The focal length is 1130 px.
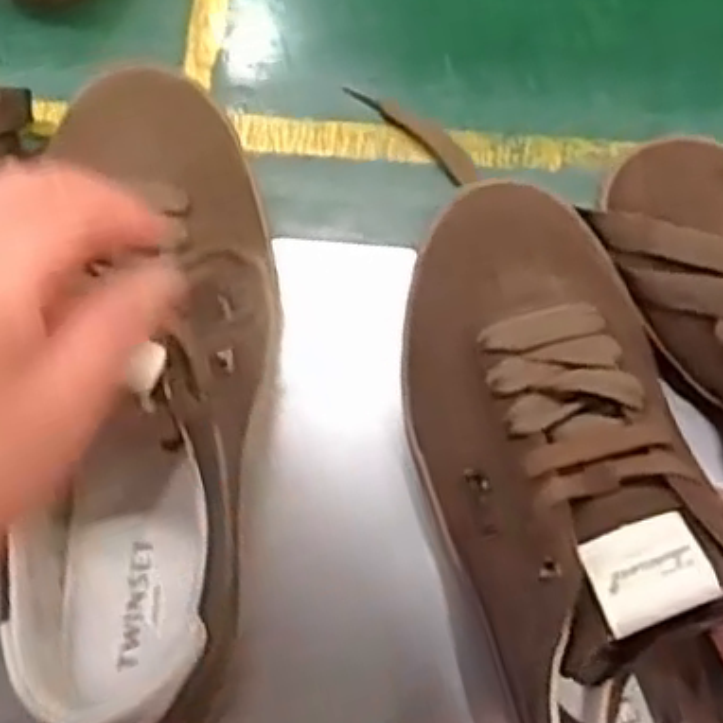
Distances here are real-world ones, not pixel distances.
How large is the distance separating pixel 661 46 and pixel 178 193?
0.847 feet

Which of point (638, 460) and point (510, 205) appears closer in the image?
point (638, 460)

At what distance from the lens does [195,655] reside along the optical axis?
0.396m

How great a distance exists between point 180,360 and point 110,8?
0.260 m

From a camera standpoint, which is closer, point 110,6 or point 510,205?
point 510,205

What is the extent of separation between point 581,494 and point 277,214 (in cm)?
21.5

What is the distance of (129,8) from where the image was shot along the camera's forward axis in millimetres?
565

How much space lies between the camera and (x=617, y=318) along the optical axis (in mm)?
428

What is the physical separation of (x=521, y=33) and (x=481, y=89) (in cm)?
3.7

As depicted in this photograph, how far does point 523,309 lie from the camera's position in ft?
1.398

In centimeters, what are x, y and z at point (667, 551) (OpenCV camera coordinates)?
(10.0, 6.0, 37.2)

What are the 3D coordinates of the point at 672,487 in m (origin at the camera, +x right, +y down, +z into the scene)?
(0.105, 0.041, 0.383)

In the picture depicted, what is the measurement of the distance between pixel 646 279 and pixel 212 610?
0.204m

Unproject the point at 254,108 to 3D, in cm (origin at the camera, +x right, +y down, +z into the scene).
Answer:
(-5.2, -12.4, 54.2)

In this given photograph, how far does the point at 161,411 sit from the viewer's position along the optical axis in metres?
0.389

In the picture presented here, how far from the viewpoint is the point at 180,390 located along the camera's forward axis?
1.283 feet

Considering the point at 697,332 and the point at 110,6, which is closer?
the point at 697,332

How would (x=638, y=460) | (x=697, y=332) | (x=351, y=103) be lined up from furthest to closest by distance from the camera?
1. (x=351, y=103)
2. (x=697, y=332)
3. (x=638, y=460)

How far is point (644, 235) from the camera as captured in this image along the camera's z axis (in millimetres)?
440

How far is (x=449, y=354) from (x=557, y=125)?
0.171 m

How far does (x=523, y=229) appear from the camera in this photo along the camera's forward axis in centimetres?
44.6

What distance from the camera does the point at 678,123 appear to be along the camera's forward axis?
0.537 meters

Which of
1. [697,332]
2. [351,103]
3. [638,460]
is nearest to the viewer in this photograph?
[638,460]
